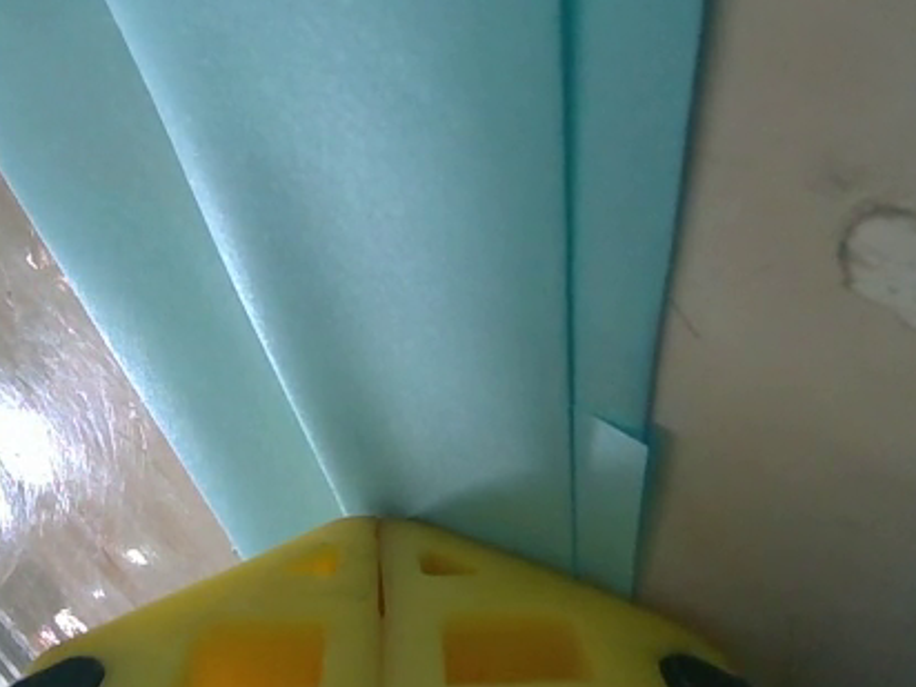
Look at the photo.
<question>How much should the claw move across and up or down to aim at the pleated layers at [372, 94]? In centimetres, please.</question>
<answer>I'd say 0.1 cm left and 5.3 cm up.</answer>
<question>Camera-to-pleated layers at [372, 94] range? In centimetres, please.</question>
<answer>About 6.8 cm.</answer>
